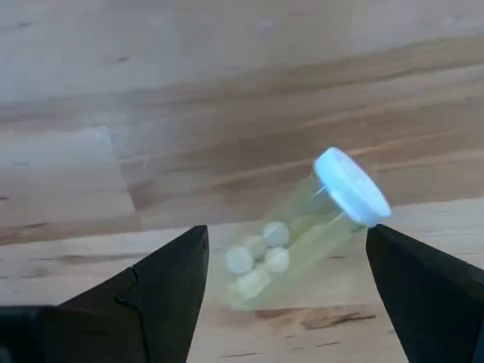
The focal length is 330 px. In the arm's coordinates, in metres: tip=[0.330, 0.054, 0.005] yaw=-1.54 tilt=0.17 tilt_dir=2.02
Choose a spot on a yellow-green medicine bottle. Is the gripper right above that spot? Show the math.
Yellow-green medicine bottle: at (308, 226)
Going straight down, the gripper lands at: (295, 221)
Error right in the picture: about 0.005 m
Error up in the picture: about -0.001 m
Picture right, in the arm's axes = (cos(yaw), sin(yaw)) = (cos(-1.54), sin(-1.54)) = (0.031, -1.000)
Picture up, in the arm's axes = (-sin(yaw), cos(yaw)) = (1.000, 0.031)
Move = error right * picture right + error up * picture up = 0.005 * (0.031, -1.000) + (-0.001) * (1.000, 0.031) = (-0.001, -0.005) m
New position = tip + move = (0.330, 0.054) + (-0.001, -0.005) = (0.329, 0.049) m
Distance to move = sqrt((-0.001)^2 + (-0.005)^2) = 0.005 m
Lined up (within 0.02 m)? 0.005 < 0.02, so yes
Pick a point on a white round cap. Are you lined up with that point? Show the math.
White round cap: at (354, 192)
Going straight down, the gripper lands at: (295, 221)
Error right in the picture: about 0.017 m
Error up in the picture: about 0.020 m
Picture right, in the arm's axes = (cos(yaw), sin(yaw)) = (cos(-1.54), sin(-1.54)) = (0.031, -1.000)
Picture up, in the arm's axes = (-sin(yaw), cos(yaw)) = (1.000, 0.031)
Move = error right * picture right + error up * picture up = 0.017 * (0.031, -1.000) + 0.020 * (1.000, 0.031) = (0.021, -0.016) m
New position = tip + move = (0.330, 0.054) + (0.021, -0.016) = (0.351, 0.038) m
Distance to move = sqrt(0.021^2 + (-0.016)^2) = 0.026 m
Lined up (within 0.02 m)? 0.026 >= 0.02, so no
